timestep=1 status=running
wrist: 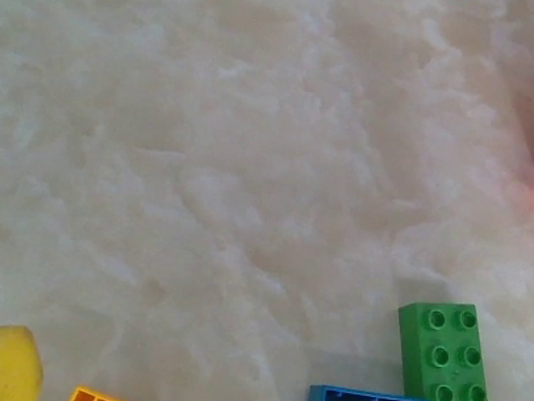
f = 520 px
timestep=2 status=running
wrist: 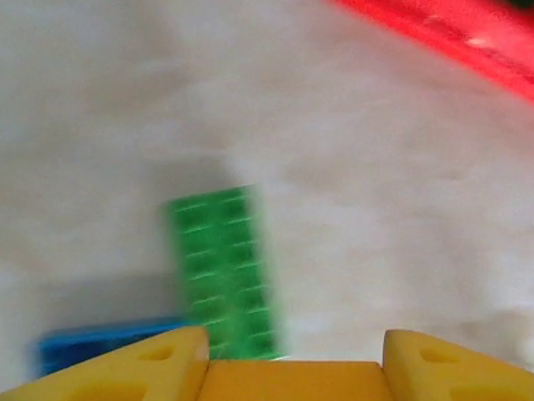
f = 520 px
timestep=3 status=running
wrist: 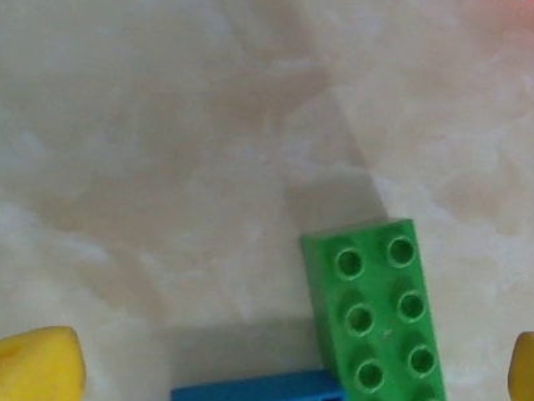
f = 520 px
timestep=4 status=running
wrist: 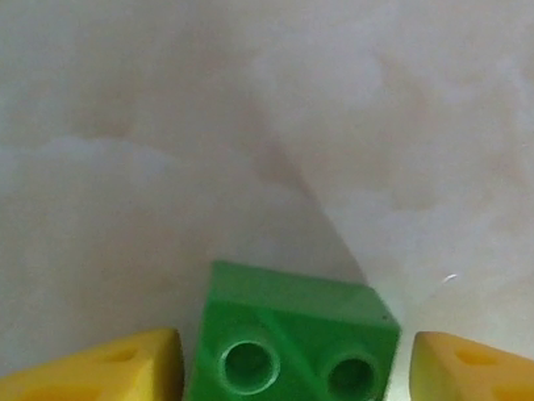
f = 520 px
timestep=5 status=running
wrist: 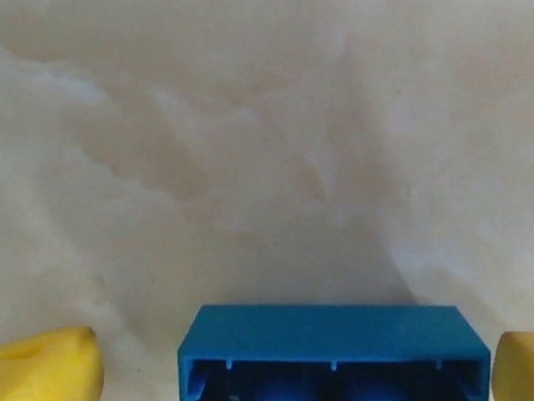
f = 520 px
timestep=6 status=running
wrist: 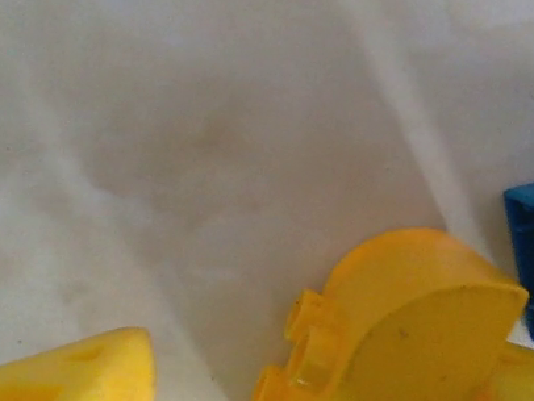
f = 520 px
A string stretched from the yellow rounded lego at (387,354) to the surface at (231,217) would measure 4cm.
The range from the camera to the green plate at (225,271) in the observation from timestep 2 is 18cm.
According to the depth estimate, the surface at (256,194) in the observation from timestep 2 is 21cm from the camera.
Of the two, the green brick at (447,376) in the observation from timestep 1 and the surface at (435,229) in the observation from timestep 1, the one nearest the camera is the green brick at (447,376) in the observation from timestep 1.
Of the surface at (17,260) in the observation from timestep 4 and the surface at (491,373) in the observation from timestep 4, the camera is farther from the surface at (17,260) in the observation from timestep 4.
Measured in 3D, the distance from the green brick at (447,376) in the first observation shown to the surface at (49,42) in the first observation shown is 25cm.
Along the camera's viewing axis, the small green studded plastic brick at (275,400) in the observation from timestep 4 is 8cm out.
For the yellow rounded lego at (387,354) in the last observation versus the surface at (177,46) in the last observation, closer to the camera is the yellow rounded lego at (387,354) in the last observation.
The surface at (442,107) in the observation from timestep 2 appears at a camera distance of 24cm.
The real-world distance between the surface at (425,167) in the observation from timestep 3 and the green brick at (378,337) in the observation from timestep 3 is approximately 6cm.
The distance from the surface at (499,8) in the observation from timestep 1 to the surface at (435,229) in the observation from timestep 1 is 18cm.
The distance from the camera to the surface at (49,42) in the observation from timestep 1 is 26cm.
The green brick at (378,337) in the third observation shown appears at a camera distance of 15cm.
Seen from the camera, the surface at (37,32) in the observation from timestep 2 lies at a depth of 19cm.
